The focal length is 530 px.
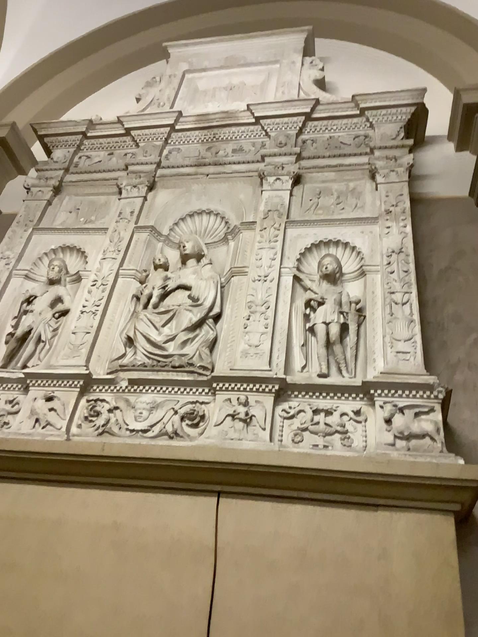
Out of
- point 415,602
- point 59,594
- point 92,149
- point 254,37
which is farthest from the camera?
point 254,37

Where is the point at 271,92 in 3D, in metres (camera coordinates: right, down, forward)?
(0.19, -1.38, 3.26)

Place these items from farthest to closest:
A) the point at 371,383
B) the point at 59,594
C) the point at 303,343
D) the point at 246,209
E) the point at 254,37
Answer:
the point at 254,37, the point at 246,209, the point at 303,343, the point at 371,383, the point at 59,594

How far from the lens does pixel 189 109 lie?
10.5 feet

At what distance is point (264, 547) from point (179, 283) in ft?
4.05

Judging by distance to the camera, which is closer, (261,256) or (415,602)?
(415,602)

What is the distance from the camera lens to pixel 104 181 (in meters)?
3.04

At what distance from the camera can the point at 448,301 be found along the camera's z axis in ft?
7.65

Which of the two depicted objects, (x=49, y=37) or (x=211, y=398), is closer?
(x=211, y=398)

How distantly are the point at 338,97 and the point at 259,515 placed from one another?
2.45 m

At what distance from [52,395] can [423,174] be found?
2.20m

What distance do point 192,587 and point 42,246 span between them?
1.90 meters

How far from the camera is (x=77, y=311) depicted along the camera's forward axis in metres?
2.42

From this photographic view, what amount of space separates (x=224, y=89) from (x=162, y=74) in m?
0.53

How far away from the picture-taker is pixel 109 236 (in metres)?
2.74

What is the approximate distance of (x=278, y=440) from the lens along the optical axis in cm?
183

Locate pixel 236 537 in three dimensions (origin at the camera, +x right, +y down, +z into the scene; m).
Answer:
(-0.01, 0.68, 1.64)

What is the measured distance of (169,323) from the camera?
2.28 meters

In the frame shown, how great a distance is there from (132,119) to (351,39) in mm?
1701

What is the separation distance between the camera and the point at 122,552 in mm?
1675

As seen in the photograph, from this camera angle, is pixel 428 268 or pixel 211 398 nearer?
pixel 211 398

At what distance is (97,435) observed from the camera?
1.95 meters

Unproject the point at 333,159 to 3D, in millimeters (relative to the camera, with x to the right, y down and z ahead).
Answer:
(495, -835, 2809)
